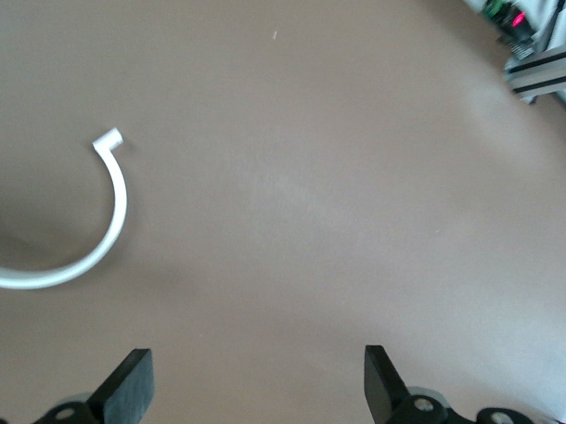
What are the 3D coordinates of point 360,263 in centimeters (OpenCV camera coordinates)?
(9.8, 6.6, 45.5)

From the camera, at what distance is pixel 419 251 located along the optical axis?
1.587 feet

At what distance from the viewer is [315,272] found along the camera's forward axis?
0.436 metres

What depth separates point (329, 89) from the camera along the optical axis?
0.418 meters

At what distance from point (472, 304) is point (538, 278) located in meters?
0.137

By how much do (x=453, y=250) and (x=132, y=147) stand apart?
432 mm

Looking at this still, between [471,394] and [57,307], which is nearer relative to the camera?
[57,307]

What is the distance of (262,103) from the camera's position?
0.393 meters

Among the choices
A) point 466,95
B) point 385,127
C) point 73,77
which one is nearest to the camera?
point 73,77

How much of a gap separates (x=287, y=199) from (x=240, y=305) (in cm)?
13.2

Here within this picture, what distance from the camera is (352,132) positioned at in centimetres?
43.3

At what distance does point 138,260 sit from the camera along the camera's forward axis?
0.368 meters

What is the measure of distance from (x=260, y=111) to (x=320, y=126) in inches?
2.89

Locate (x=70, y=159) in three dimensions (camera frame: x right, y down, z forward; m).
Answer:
(-0.201, -0.050, 0.338)

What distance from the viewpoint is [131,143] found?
0.355 metres

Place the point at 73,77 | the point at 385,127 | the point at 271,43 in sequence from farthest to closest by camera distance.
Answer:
the point at 385,127, the point at 271,43, the point at 73,77

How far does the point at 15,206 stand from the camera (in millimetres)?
328

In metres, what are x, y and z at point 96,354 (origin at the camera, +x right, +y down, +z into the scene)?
(-0.191, 0.147, 0.364)

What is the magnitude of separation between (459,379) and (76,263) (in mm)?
542

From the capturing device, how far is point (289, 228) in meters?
0.419

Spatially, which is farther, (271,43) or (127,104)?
(271,43)

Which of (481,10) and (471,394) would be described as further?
(471,394)

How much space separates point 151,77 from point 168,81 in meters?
0.016
